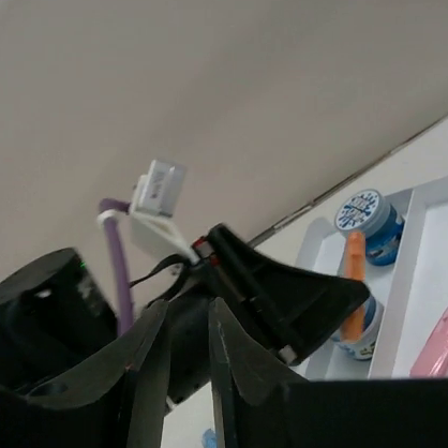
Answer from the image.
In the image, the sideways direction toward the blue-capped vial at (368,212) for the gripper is right.
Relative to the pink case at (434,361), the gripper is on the left.
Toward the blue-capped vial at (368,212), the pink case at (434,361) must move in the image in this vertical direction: up.
